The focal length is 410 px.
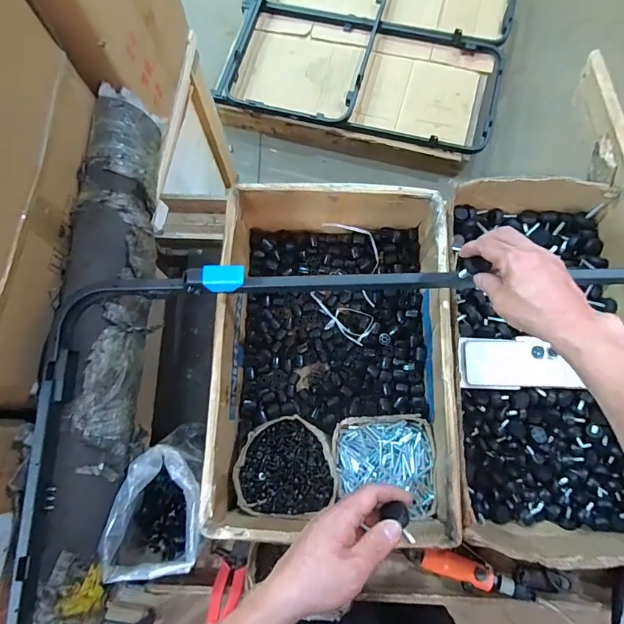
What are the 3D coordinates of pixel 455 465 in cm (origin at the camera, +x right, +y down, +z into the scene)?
(19.4, 20.7, 55.8)

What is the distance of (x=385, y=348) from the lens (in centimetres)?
74.0

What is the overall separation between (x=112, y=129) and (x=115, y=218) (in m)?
0.163

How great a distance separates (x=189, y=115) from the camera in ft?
3.433

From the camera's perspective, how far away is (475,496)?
0.681 metres

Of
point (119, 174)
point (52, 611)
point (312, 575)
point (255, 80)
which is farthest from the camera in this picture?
point (255, 80)

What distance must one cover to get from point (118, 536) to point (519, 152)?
1806mm

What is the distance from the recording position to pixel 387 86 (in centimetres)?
162.6

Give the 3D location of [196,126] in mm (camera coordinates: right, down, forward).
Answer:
(-313, -502, 1119)

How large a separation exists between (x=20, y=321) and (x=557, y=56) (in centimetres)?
224.8

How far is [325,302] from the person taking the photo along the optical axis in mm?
779

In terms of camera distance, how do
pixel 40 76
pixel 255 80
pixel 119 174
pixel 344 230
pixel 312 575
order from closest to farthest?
pixel 312 575 < pixel 40 76 < pixel 119 174 < pixel 344 230 < pixel 255 80

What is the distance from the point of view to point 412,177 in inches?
64.82

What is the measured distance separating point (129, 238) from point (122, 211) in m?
0.047

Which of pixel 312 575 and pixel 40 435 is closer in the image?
pixel 312 575

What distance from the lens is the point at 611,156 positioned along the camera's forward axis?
709mm

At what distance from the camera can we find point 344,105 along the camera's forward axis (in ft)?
5.102

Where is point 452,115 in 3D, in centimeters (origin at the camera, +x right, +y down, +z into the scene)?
(54.7, -76.8, 161.5)

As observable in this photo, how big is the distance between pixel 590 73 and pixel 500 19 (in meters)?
1.217

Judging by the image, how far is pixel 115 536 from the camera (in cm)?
57.0

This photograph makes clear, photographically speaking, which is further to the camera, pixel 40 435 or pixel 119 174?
pixel 119 174

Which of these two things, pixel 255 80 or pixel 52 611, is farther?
pixel 255 80

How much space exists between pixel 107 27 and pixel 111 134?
0.540 feet
